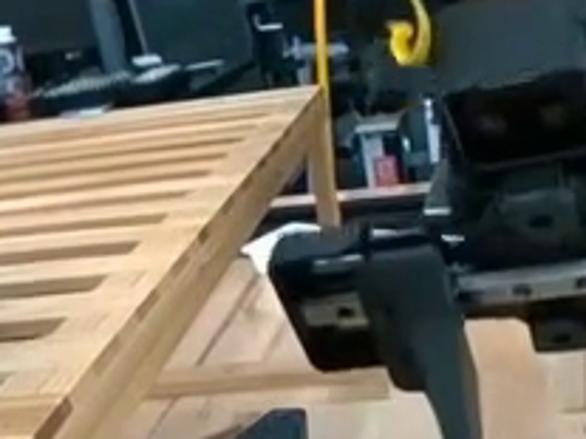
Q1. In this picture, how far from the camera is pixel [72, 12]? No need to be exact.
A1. ~2881mm.

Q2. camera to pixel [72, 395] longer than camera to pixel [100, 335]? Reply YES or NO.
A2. NO.

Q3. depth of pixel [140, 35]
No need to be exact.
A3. ~2878mm.

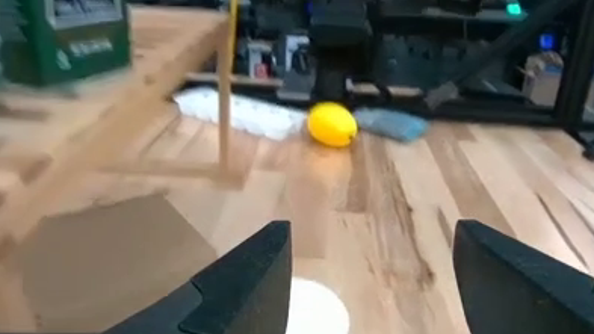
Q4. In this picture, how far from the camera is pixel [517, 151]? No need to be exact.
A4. ~649mm.

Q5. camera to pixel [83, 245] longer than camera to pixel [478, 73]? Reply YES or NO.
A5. NO.

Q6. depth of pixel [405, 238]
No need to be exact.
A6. ~437mm.

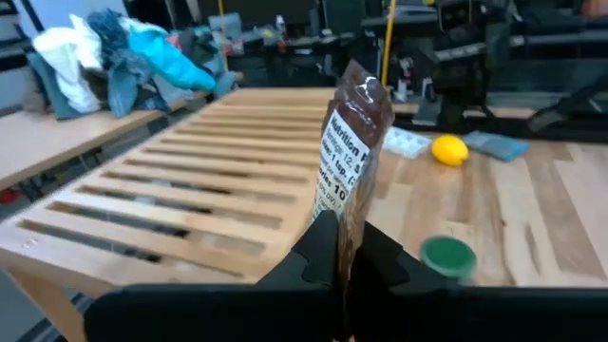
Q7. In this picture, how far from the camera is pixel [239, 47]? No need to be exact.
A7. ~2758mm.

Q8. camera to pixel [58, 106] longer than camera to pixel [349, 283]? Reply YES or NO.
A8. YES.

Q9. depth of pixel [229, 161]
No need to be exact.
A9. ~335mm.

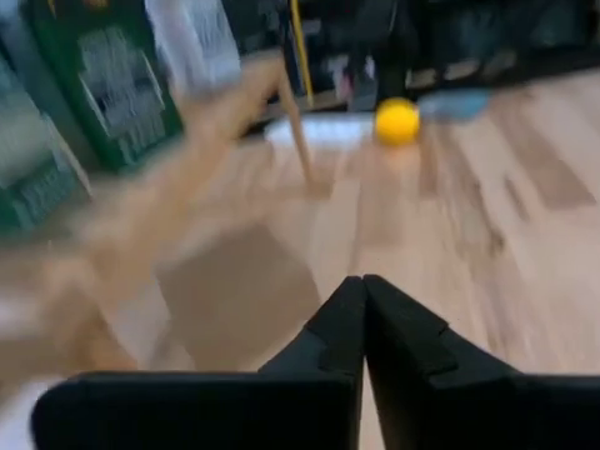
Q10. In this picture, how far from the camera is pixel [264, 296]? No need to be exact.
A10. ~306mm.

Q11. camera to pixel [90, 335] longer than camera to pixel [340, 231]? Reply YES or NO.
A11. NO.

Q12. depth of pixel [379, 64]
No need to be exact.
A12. ~670mm.

